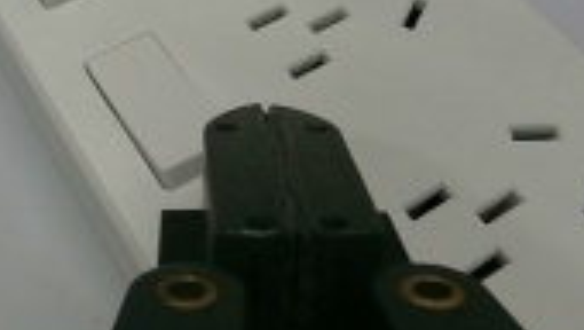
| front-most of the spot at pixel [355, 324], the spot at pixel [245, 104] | The spot at pixel [355, 324] |
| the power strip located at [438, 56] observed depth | 13.3 centimeters |
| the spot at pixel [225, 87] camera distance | 12.5 centimeters |
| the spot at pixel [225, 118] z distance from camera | 11.8 centimeters |
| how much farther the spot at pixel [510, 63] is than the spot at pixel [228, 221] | 5.4 centimeters |
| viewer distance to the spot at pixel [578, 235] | 11.7 centimeters |
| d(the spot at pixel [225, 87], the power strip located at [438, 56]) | 3.8 centimeters |
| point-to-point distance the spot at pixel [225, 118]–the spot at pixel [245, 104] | 0.7 centimeters |
